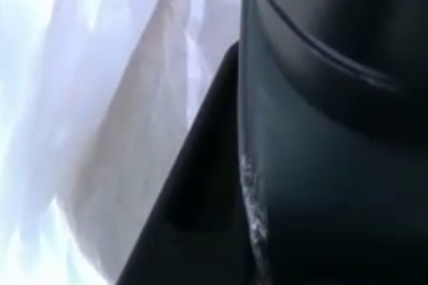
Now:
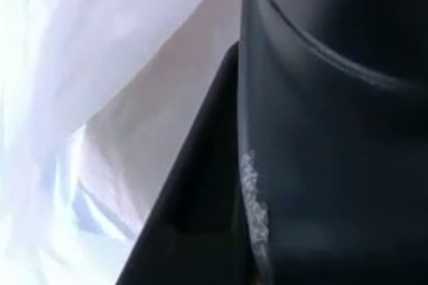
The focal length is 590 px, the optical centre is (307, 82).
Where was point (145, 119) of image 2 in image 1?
[86, 197]
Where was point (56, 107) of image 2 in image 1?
[14, 204]
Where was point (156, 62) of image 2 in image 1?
[87, 156]
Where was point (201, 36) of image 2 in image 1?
[112, 133]
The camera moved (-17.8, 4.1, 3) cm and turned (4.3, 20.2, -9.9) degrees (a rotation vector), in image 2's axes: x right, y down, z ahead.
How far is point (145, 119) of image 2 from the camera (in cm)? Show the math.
Match in image 1: (86, 197)
Lens distortion: small
With the camera's turn undone = (86, 197) rotated by (-4.3, -20.2, 9.9) degrees = (-235, 206)
Shift in x = -235 - 145 = -380 px
Pixels from centre = -235 - 307 = -542 px
Depth = (focal length × move right - pixels from centre × move ahead) / shift = (590 × (-17.8) - (-542) × 3) / (-380) = (-10502 - (-1626)) / (-380) = -8876 / (-380) = 23.4 cm
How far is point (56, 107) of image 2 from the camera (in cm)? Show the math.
Match in image 1: (14, 204)
Lens distortion: small
With the camera's turn undone = (14, 204) rotated by (-4.3, -20.2, 9.9) degrees = (-357, 205)
Shift in x = -357 - 56 = -413 px
Pixels from centre = -357 - 307 = -664 px
Depth = (focal length × move right - pixels from centre × move ahead) / shift = (590 × (-17.8) - (-664) × 3) / (-413) = (-10502 - (-1992)) / (-413) = -8510 / (-413) = 20.6 cm
